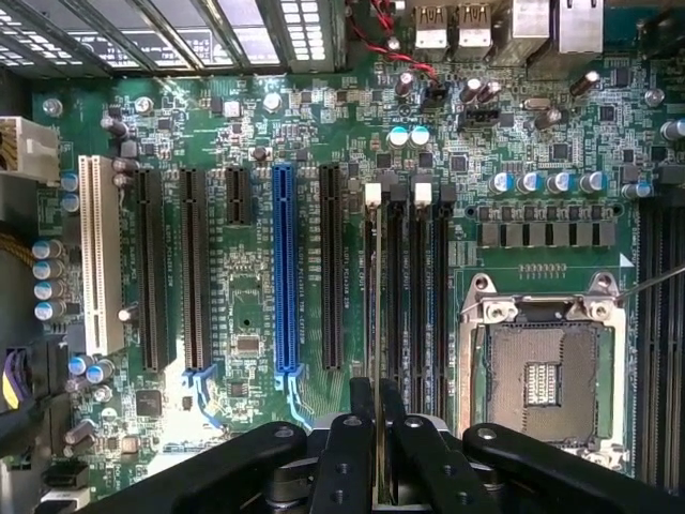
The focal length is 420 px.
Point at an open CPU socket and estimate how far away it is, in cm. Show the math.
Location: (541, 380)
Edge pixels: (458, 370), (625, 370)
Apparent size = 625 - 458 = 167 px
Physical size ~ 7.6 cm
Depth = focal length * physical size / apparent size = 420 * 7.6 / 167 = 19.1 cm
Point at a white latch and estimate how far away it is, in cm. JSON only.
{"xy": [371, 194], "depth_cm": 17.1}
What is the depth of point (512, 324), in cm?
18.8
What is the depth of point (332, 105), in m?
0.187
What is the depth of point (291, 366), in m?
0.184
